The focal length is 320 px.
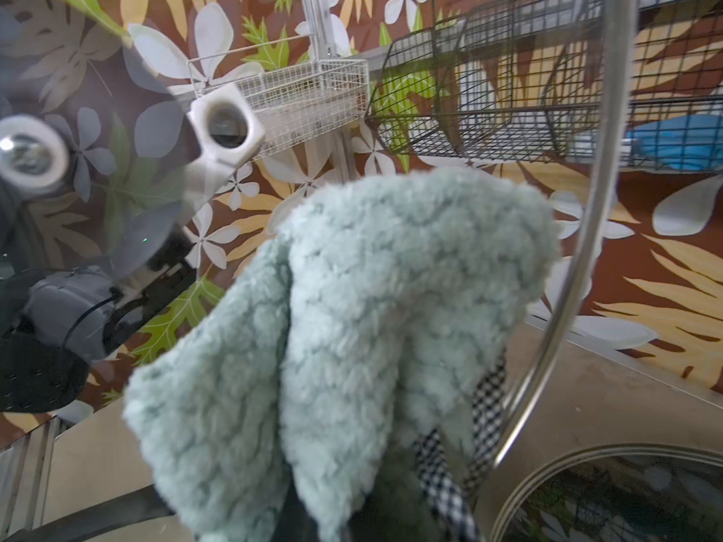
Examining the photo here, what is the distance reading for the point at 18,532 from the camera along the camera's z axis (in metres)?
0.355

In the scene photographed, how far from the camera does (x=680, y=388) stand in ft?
1.441

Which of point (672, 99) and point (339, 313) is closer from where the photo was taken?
point (339, 313)

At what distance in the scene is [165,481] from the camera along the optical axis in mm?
56

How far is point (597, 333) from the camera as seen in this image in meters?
0.513

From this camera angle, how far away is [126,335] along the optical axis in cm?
14.2

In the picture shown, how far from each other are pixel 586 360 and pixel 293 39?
2.349ft

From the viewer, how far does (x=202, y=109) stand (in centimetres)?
15.5

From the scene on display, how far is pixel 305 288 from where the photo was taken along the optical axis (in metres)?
0.068

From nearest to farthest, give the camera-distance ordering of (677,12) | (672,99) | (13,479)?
1. (677,12)
2. (672,99)
3. (13,479)

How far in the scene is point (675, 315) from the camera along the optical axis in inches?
17.04

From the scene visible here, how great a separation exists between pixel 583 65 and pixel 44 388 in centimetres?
57.6

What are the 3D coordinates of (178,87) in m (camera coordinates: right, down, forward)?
(-0.314, -0.292, 0.505)

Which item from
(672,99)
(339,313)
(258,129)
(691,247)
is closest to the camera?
(339,313)

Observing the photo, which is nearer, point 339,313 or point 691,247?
point 339,313

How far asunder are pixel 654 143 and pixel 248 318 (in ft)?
1.105

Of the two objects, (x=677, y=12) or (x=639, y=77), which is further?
(x=639, y=77)

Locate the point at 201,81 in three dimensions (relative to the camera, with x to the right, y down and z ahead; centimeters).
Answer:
(-28.4, -31.3, 52.7)

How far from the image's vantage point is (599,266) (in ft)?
1.549

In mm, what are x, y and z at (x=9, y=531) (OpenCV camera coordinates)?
(-474, 328, 368)

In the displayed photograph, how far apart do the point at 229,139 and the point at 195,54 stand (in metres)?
0.491

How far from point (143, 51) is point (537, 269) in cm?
63.7

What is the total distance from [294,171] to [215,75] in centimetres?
22.8
